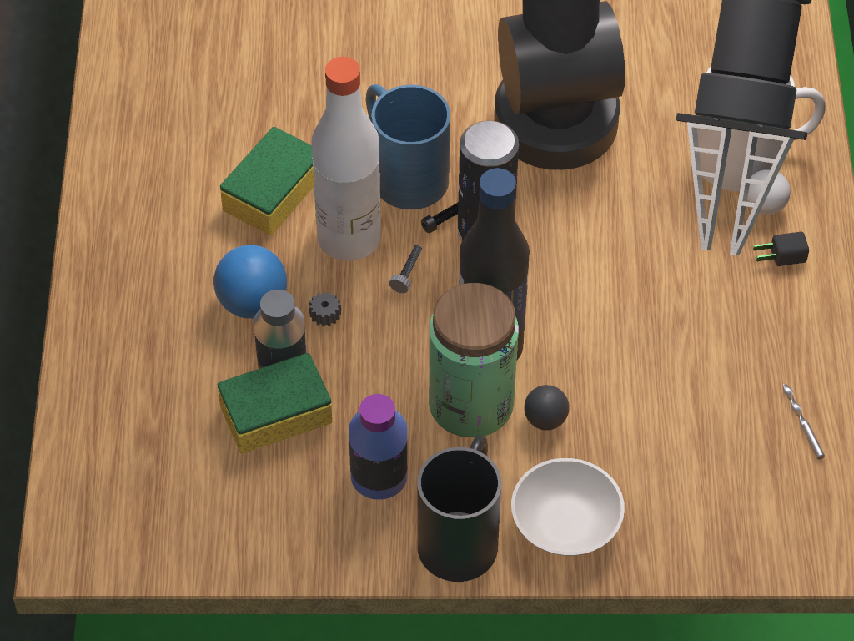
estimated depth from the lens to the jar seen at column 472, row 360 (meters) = 1.93
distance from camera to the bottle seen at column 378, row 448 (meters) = 1.93
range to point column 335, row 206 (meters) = 2.08
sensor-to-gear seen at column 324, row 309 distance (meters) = 2.09
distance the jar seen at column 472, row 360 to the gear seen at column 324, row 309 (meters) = 0.21
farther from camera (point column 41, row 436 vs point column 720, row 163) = point column 41, row 436
